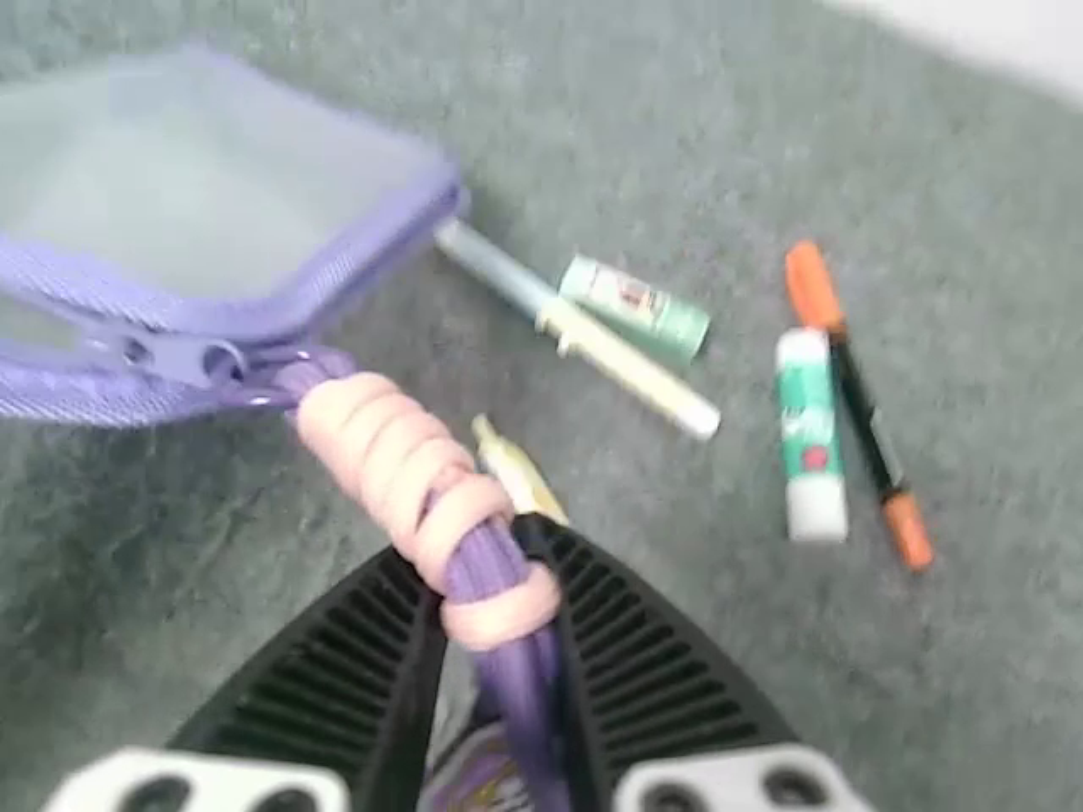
length of the glue stick at x=802, y=356: 3.3 inches.
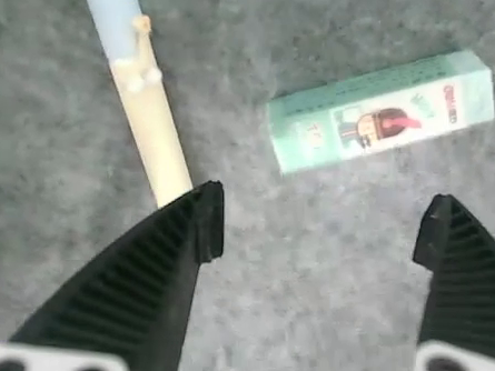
length of the small green box at x=427, y=98: 2.4 inches.
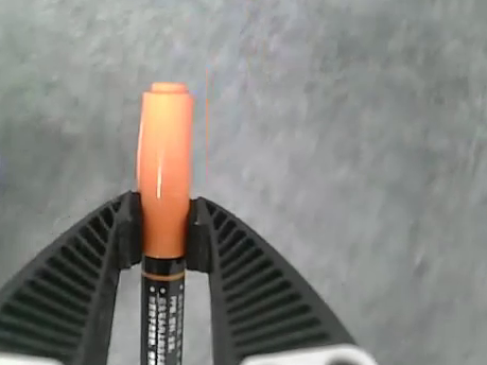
length of the orange cap at x=163, y=149: 1.8 inches.
